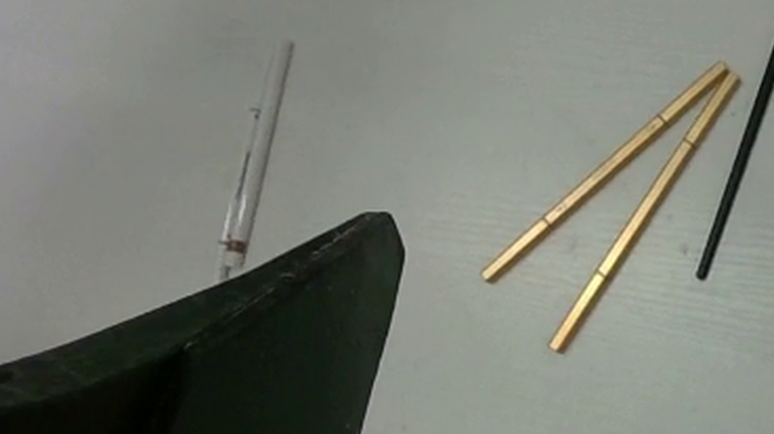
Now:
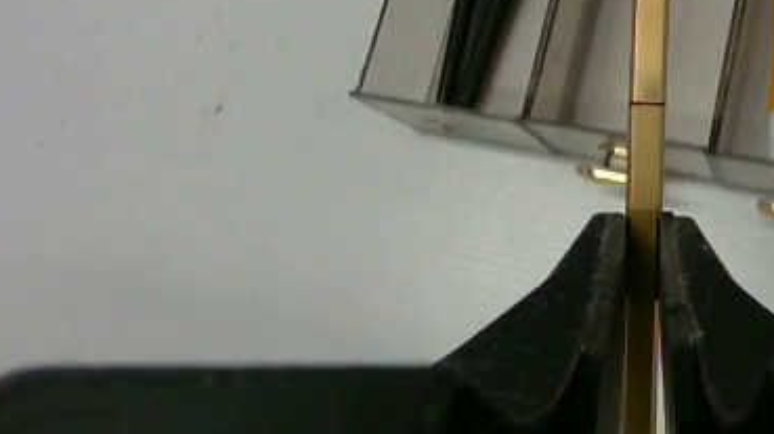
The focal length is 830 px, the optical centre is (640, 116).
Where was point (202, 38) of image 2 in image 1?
out of view
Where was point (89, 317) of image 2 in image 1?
[21, 32]
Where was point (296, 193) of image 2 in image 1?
out of view
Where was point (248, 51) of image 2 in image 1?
out of view
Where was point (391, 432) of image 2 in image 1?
on the gripper
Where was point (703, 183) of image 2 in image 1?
out of view
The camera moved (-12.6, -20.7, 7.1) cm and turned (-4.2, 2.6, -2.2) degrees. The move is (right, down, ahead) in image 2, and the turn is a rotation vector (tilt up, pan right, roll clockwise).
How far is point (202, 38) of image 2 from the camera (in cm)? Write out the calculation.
In image 1: out of view, so can't triangulate
Estimated depth ≈ 45.2 cm
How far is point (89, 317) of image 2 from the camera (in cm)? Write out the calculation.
In image 1: (21, 32)
Lens distortion: too large to triangulate
Estimated depth ≈ 41.8 cm
